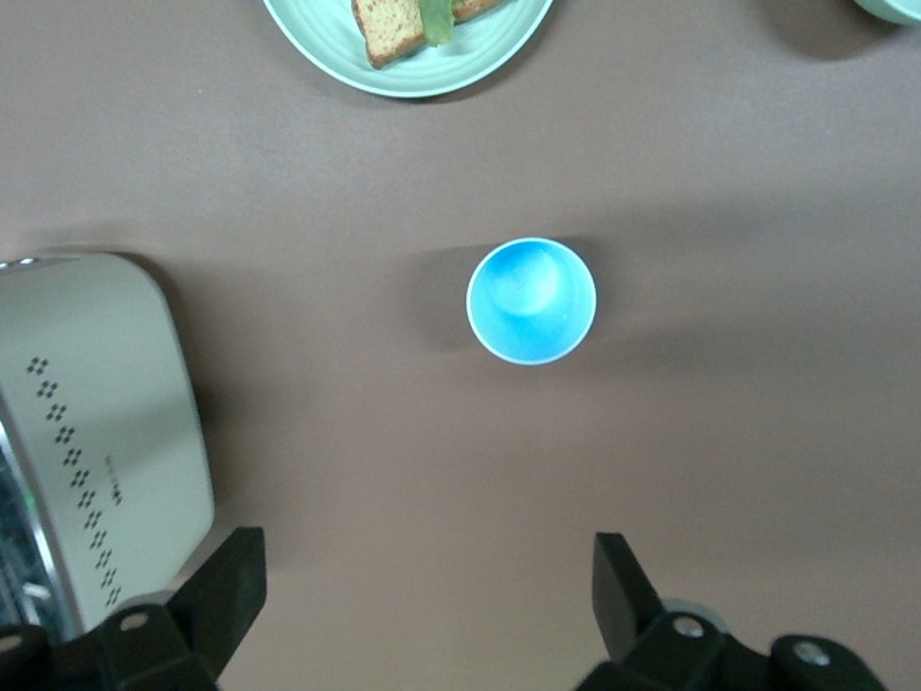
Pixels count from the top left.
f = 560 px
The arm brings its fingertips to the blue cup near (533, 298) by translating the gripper 60 millimetres right, 79 millimetres up and 254 millimetres forward.
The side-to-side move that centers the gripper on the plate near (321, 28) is 82 millimetres left.
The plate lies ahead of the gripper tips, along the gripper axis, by 215 millimetres.
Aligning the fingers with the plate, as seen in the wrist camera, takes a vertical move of 253 millimetres up.
